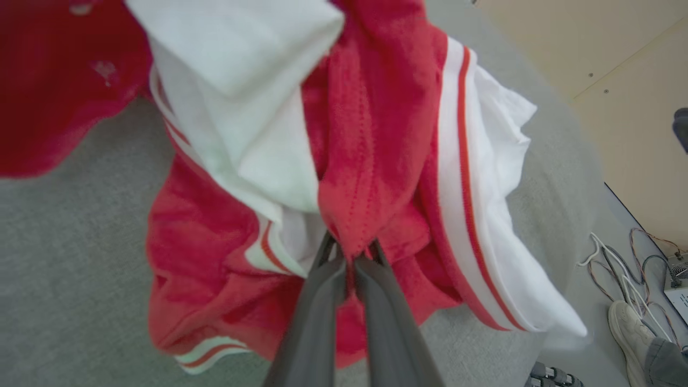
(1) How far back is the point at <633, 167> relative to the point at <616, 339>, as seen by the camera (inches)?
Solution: 7.6 inches
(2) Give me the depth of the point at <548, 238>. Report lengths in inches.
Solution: 8.8 inches
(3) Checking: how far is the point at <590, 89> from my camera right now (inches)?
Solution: 35.0 inches
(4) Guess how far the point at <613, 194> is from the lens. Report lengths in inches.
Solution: 40.0 inches
